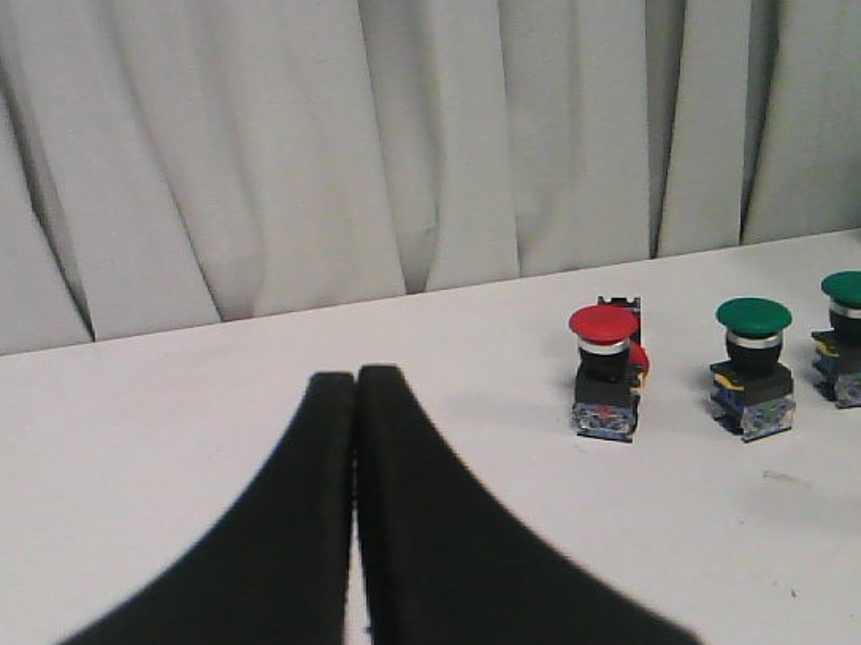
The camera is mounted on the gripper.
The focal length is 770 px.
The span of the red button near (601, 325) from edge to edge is 0.04 meters.
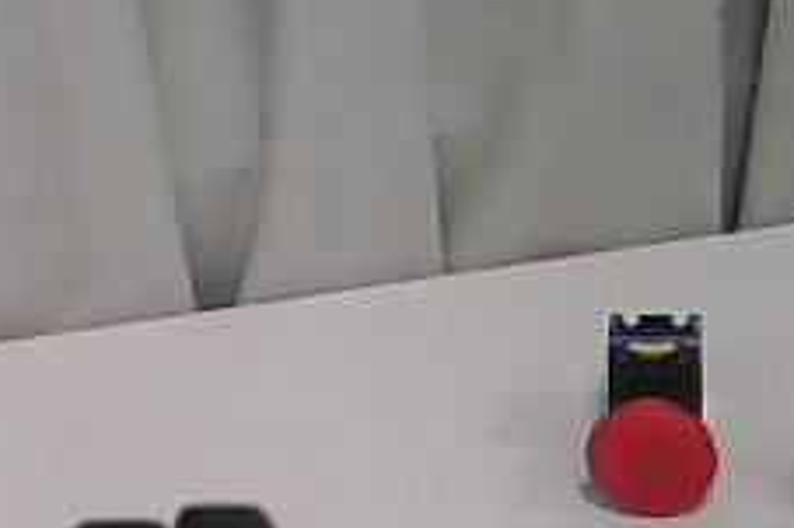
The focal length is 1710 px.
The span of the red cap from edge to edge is 0.04 meters.
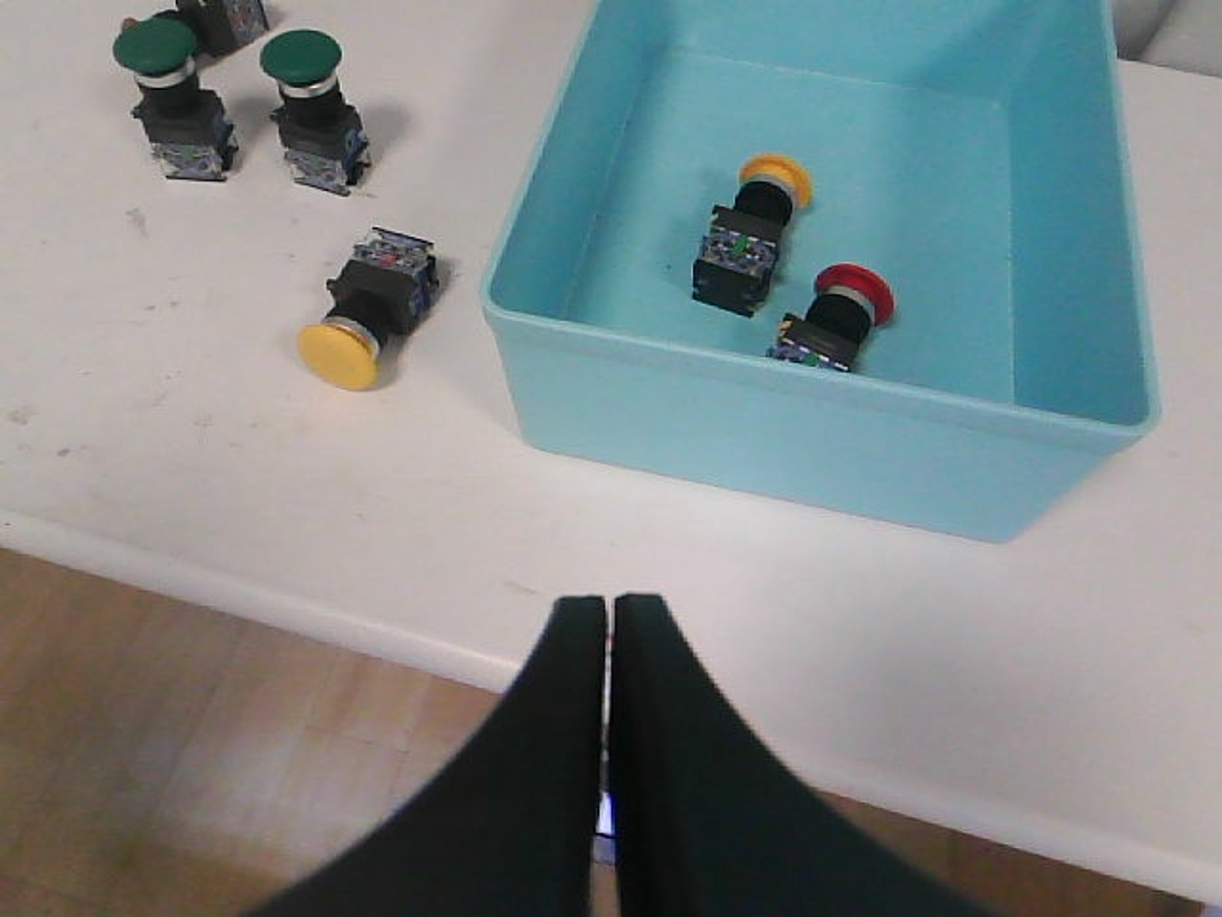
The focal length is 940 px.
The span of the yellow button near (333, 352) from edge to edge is 0.04 meters.
